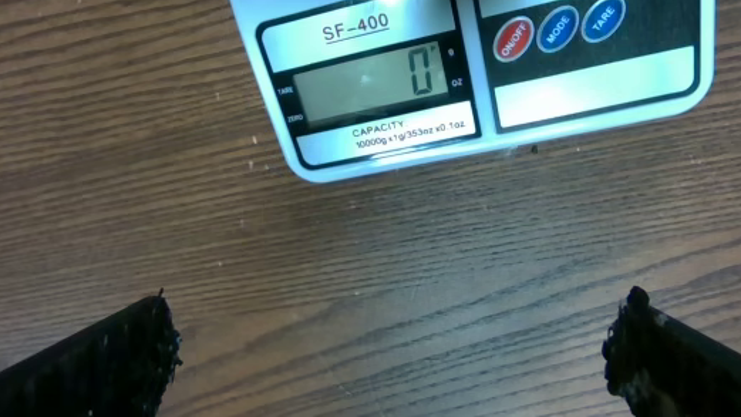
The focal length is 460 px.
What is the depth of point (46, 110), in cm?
19.7
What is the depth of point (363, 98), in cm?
16.4
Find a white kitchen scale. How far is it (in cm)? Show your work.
Pixel: (497, 27)
Edge pixels: (246, 48), (712, 34)
Apparent span = sqrt((712 - 246)**2 + (48 - 34)**2) = 466 px
True span ~ 15.4 cm
Distance = focal length * true span / apparent span = 460 * 15.4 / 466 = 15.2 cm
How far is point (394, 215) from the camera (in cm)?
19.5
